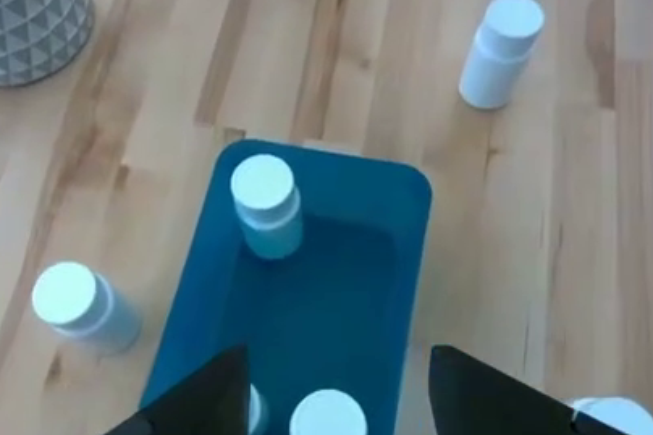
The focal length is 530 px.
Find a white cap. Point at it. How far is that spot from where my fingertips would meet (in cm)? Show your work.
Where the fingertips would meet: at (342, 369), depth ≈ 11.0 cm
White cap: at (327, 422), depth ≈ 24.7 cm
Forward = object depth - fingertip depth = 24.7 - 11.0 = 13.7 cm
Right of the fingertips ≈ 0.6 cm
Down from the fingertips ≈ 5.0 cm
Distance = sqrt(forward^2 + right^2 + down^2) = sqrt(13.7^2 + 0.6^2 + 5.0^2) = 14.6 cm
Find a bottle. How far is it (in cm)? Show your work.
Position in the image: (513, 18)
Opposite edges: (474, 39), (526, 63)
Apparent size = sqrt((526 - 474)^2 + (63 - 39)^2) = 57 px
True size ≈ 3.7 cm
Distance from the camera = focal length * true size / apparent size = 530 * 3.7 / 57 = 34.4 cm
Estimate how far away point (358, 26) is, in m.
0.422
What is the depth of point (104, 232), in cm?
36.8
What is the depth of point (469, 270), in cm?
34.6
